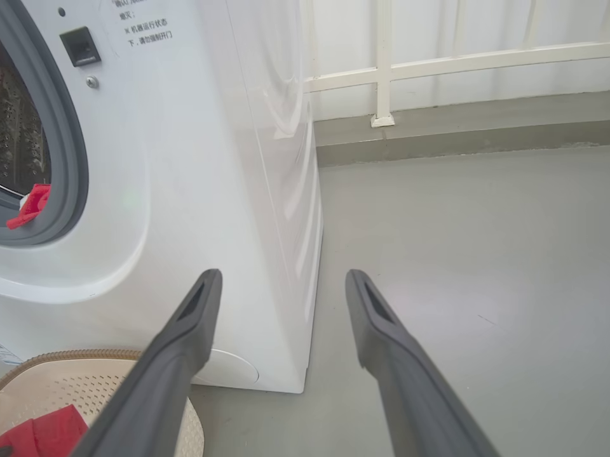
Query: Compute the depth difference, the white railing at (x=440, y=65) minus pixel (x=337, y=405).
Result: About 0.522 metres
Query: The washing machine at (x=197, y=159) — depth?
Result: About 0.208 metres
Query: Given pixel (x=199, y=216) and pixel (x=127, y=322), return the one closer to the camera.
Result: Pixel (x=199, y=216)
Query: Which of pixel (x=433, y=246) and pixel (x=61, y=162) is the camera farther from?
Result: Pixel (x=433, y=246)
Query: how about pixel (x=120, y=254), is it farther than 0.14 metres from the camera
Return a boolean.
Result: True
Query: distance from camera to pixel (x=511, y=429)?
Result: About 0.339 metres
